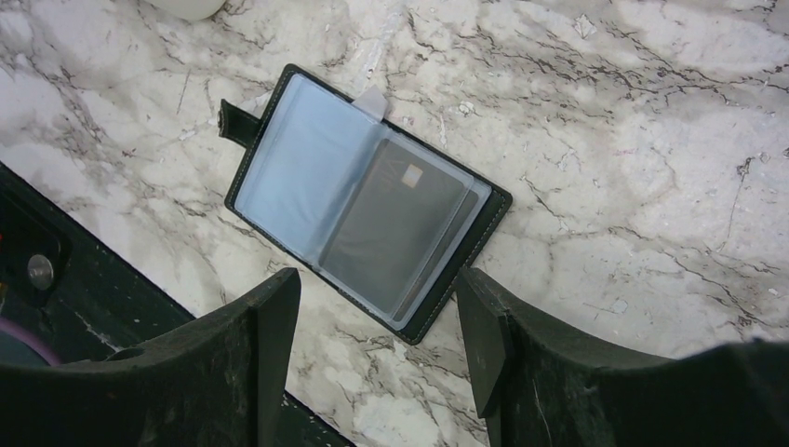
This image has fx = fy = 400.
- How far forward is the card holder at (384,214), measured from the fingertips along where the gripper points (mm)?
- That'd be 69 mm.
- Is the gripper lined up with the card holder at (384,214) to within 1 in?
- no
